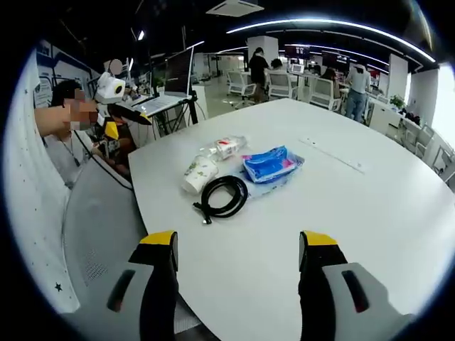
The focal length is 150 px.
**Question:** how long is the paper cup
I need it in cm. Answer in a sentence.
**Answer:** The length of the paper cup is about 9.3 cm.

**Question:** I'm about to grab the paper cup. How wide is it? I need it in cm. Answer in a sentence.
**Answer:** The paper cup is approximately 5.8 cm in width.

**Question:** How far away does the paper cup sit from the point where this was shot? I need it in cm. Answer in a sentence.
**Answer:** The scene depth at the paper cup is 34.7 cm.

